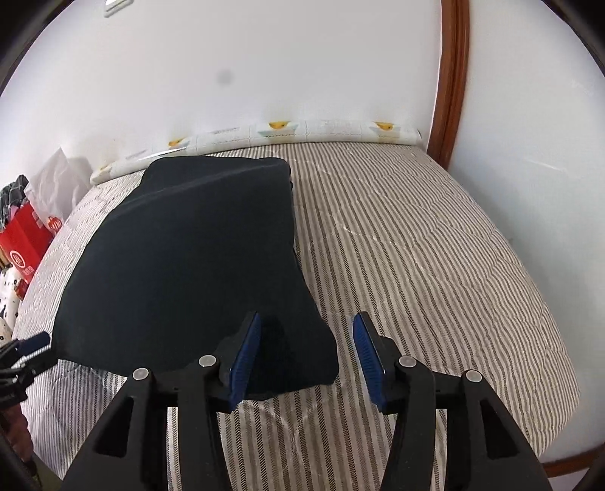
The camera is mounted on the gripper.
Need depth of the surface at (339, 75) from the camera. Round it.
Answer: It's about 0.40 m away.
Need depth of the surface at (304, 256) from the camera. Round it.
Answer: It's about 0.25 m away.
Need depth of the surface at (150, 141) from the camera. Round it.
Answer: It's about 0.45 m away.
